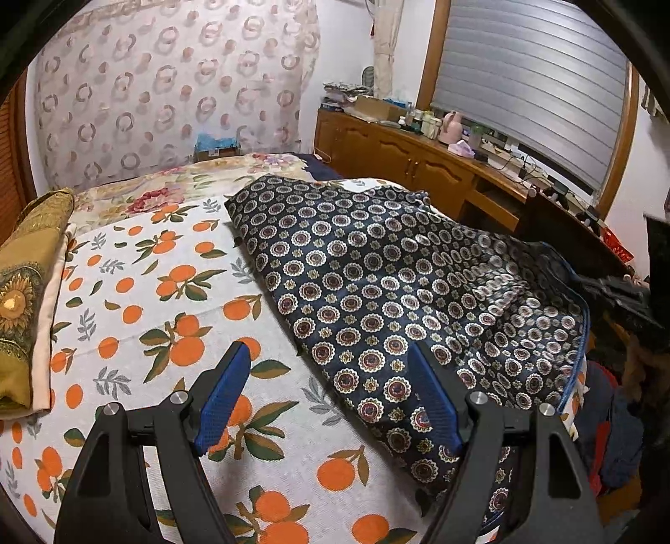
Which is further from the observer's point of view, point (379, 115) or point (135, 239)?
point (379, 115)

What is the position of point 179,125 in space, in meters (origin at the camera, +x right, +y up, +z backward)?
(-1.057, 1.107, -1.365)

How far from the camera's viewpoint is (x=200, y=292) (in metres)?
0.199

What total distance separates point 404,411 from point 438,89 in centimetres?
208.4

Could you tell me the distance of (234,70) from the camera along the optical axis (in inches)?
51.09

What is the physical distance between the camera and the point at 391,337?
164 mm

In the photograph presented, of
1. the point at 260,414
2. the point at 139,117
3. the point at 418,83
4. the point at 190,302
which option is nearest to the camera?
the point at 260,414

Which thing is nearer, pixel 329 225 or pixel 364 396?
pixel 364 396

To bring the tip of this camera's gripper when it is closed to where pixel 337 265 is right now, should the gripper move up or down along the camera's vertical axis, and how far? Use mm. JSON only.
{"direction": "up", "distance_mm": 47}

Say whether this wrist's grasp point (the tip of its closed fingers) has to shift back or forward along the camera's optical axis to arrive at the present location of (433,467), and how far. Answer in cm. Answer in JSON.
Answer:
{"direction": "back", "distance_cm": 2.8}

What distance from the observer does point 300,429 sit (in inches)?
5.37

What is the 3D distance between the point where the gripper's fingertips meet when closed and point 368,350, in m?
0.039

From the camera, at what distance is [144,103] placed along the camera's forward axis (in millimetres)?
1095

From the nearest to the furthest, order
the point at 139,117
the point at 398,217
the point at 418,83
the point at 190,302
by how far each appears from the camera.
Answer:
1. the point at 190,302
2. the point at 398,217
3. the point at 139,117
4. the point at 418,83

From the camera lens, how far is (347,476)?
11.8cm

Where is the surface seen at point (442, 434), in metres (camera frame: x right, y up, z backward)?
(0.038, -0.050, -0.068)

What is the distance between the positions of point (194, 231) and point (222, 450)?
0.228 meters

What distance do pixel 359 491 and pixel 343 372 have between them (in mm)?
77

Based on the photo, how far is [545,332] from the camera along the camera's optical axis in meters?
0.180

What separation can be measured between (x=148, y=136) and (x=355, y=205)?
190.2cm

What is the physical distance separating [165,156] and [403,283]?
1980mm

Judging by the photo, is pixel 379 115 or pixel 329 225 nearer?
pixel 329 225

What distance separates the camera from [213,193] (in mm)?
853

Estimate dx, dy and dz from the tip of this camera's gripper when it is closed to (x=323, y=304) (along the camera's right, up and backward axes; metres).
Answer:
(-0.003, 0.018, -0.051)

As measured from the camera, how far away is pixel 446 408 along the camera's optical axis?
7.0cm

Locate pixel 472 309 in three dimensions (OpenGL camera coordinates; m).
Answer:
(0.125, -0.025, -0.197)

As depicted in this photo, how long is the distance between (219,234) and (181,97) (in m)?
1.802
